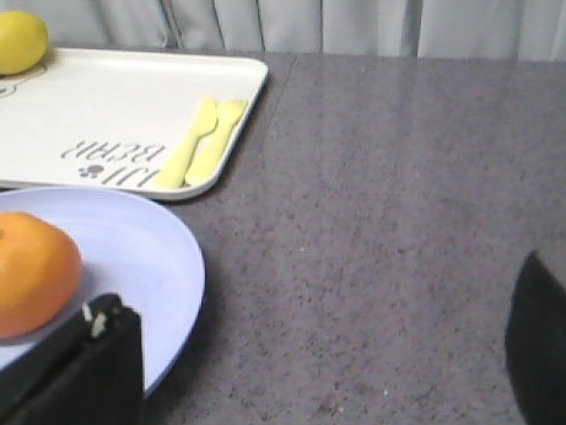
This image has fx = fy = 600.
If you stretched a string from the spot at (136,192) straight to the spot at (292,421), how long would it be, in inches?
8.8 in.
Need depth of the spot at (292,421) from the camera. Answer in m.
0.315 m.
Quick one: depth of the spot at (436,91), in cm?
61.6 cm.
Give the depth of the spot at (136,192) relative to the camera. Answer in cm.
46.4 cm.
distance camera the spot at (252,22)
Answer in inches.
27.9 in.
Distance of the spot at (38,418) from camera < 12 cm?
Yep.
